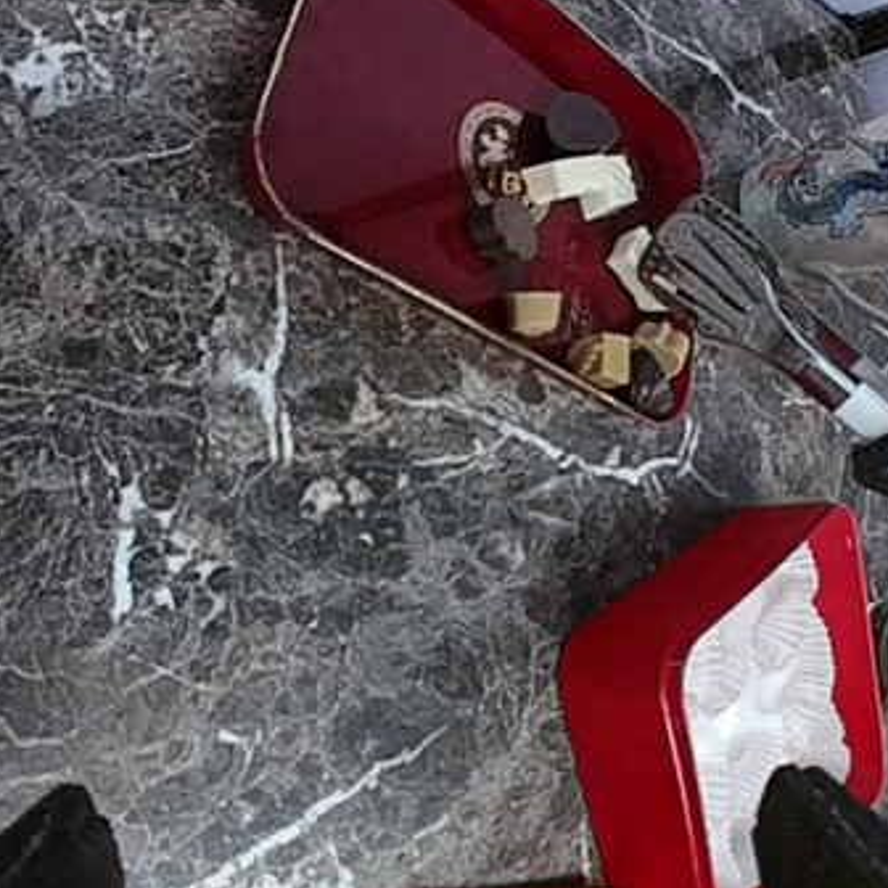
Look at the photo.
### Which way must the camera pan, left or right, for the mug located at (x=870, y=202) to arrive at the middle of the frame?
right

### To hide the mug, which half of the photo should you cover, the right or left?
right

